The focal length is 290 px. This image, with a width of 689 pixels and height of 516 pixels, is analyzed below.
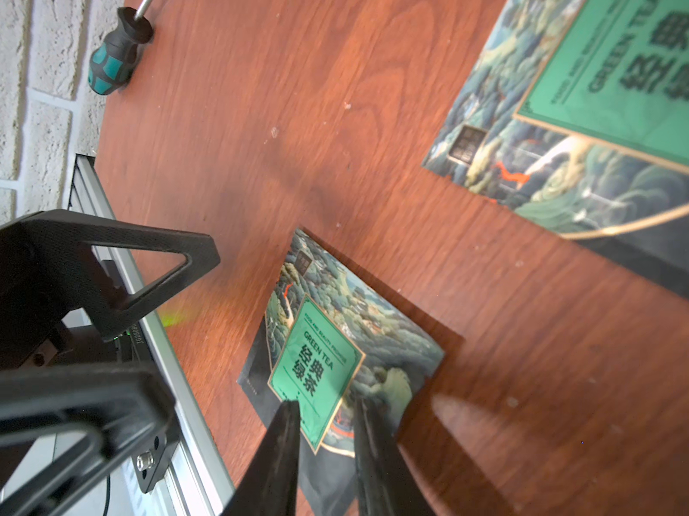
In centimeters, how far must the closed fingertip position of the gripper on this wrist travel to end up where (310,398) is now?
3.3

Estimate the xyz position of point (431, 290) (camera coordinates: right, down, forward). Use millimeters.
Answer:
(28, 10, 98)

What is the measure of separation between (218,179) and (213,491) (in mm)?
175

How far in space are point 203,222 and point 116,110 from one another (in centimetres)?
22.6

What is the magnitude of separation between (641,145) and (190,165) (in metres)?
0.218

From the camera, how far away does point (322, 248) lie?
12.3 centimetres

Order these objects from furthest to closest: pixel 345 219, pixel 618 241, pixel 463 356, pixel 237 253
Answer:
pixel 237 253
pixel 345 219
pixel 463 356
pixel 618 241

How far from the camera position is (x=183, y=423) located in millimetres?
192

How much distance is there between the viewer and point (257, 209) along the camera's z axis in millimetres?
150

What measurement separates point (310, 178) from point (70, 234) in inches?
4.47

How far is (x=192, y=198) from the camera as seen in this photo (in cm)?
19.2

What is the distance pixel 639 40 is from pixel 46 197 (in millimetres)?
606

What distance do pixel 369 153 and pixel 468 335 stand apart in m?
0.069

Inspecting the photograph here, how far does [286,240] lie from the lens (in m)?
0.137

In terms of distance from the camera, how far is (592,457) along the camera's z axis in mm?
76

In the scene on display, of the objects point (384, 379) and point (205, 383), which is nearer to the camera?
point (384, 379)

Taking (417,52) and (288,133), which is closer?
(417,52)

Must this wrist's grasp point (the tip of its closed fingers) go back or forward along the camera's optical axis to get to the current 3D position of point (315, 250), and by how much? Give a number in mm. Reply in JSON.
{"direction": "forward", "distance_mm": 29}

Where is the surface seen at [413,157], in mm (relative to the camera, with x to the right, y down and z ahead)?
(23, -32, 101)

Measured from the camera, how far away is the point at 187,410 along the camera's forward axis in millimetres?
192

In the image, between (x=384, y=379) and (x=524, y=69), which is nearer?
(x=524, y=69)

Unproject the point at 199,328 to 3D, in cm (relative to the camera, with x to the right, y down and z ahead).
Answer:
(-9.5, 4.2, 18.4)

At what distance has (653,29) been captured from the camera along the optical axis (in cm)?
6.7

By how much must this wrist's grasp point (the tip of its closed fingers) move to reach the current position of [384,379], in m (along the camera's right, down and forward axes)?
(0.019, -0.008, 0.010)

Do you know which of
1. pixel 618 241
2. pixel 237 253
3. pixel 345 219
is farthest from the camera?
pixel 237 253

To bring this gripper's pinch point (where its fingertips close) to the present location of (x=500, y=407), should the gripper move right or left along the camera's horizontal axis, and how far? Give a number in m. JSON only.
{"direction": "right", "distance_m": 0.050}

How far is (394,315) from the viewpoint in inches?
4.06
